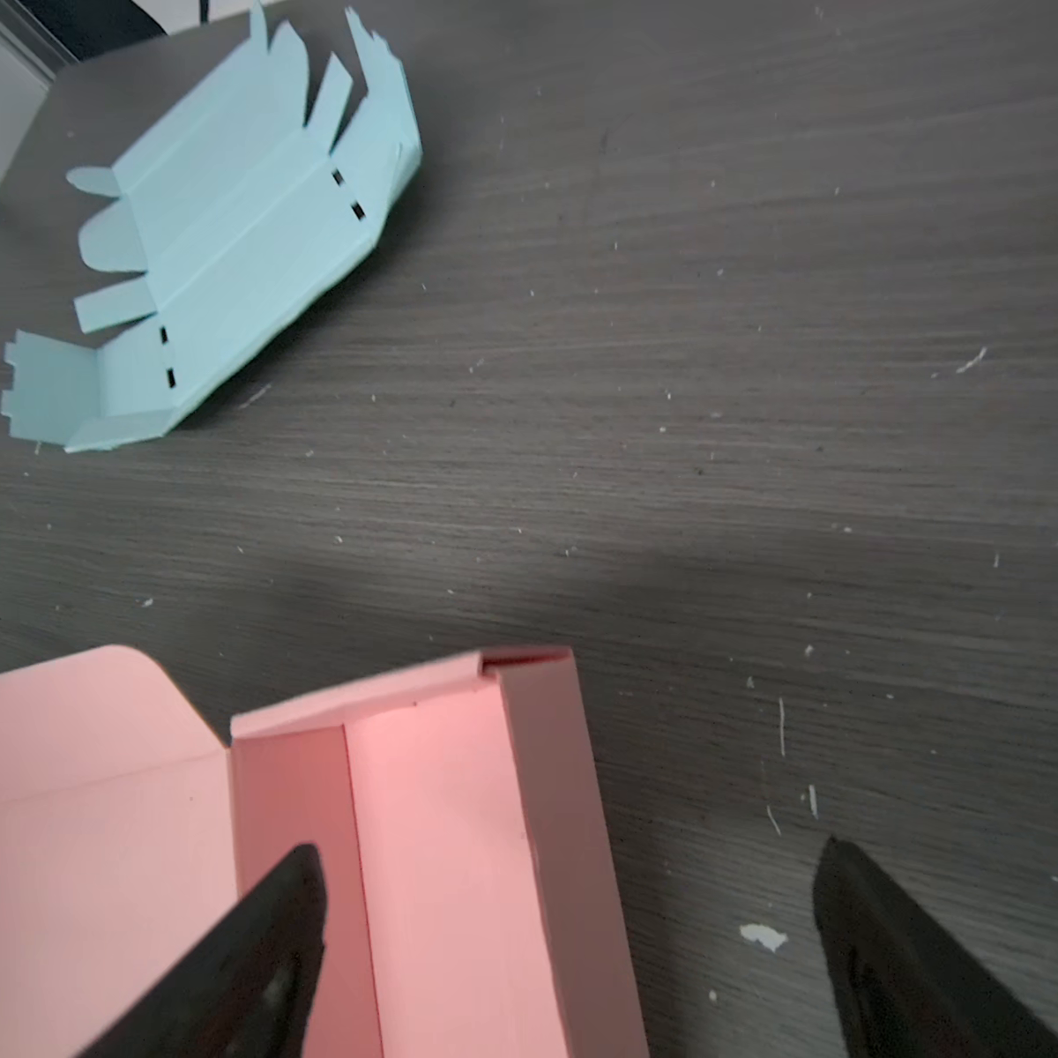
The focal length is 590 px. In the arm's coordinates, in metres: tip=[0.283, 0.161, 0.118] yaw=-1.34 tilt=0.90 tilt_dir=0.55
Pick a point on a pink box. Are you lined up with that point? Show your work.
Pink box: at (10, 909)
Going straight down, the gripper lands at: (710, 830)
Error right in the picture ≈ -0.231 m
Error up in the picture ≈ -0.028 m
Picture right, in the arm's axes = (cos(yaw), sin(yaw)) = (cos(-1.34), sin(-1.34)) = (0.229, -0.973)
Picture up, in the arm's axes = (-sin(yaw), cos(yaw)) = (0.973, 0.229)
Move = error right × picture right + error up × picture up = -0.231 × (0.229, -0.973) + (-0.028) × (0.973, 0.229) = (-0.080, 0.218) m
Target = tip + move = (0.283, 0.161) + (-0.080, 0.218) = (0.203, 0.379) m
Distance to move = √((-0.080)² + 0.218²) = 0.232 m
Lined up (within 0.02 m)? 0.232 ≥ 0.02, so no
